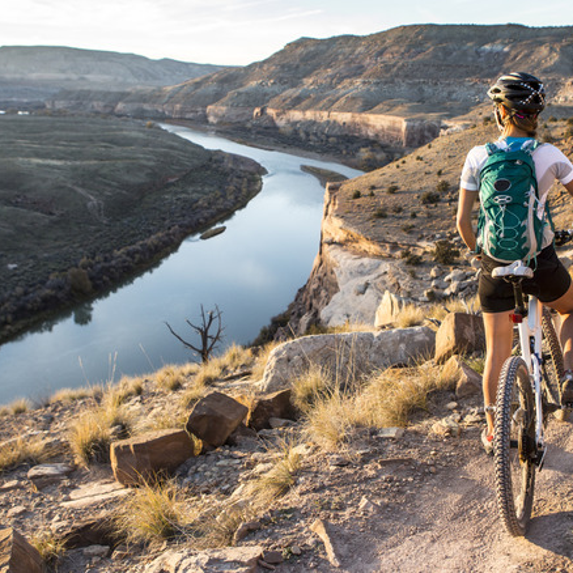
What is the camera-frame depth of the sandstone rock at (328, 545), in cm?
315.4
